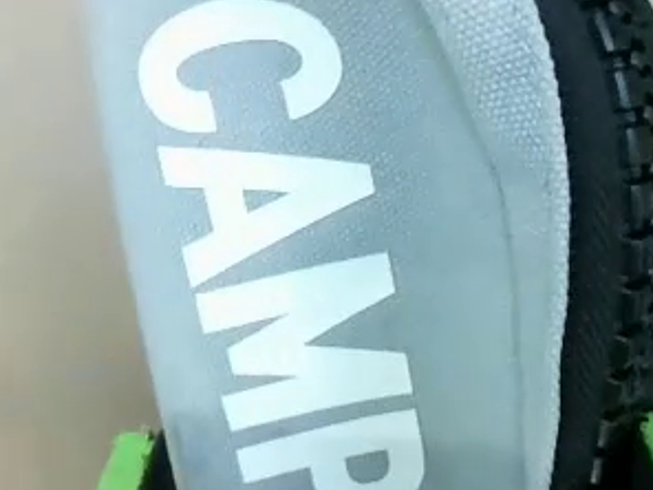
Relative to the camera, is the point at (360, 43) nearer than the point at (38, 429)? Answer yes or no.
Answer: Yes.
Check if the point at (115, 380) is closer to camera than the point at (215, 270). Answer yes or no.
Answer: No.
How far does the camera sit from the point at (616, 382), in mm?
Answer: About 115mm from the camera.
The point at (451, 69) is how far from the camera, in mm?
Answer: 106mm, roughly.
how far away is the point at (616, 133) from the camera in this shot
I need it in mm.
Answer: I'd estimate 107mm.
I want to know how far the point at (451, 69) is from the point at (115, 380). I need it in mm.
Answer: approx 135mm
